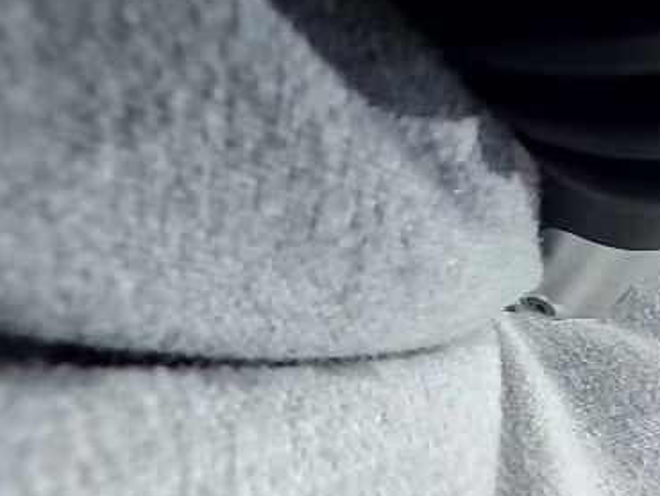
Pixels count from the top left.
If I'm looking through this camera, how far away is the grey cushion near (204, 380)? 5.6 cm.
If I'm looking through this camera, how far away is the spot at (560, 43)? 5.4 cm.
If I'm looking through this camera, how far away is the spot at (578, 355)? 10.1 cm.
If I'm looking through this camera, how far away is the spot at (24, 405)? 4.4 cm.
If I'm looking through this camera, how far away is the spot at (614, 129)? 6.0 cm.
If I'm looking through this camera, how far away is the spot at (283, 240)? 5.4 cm.
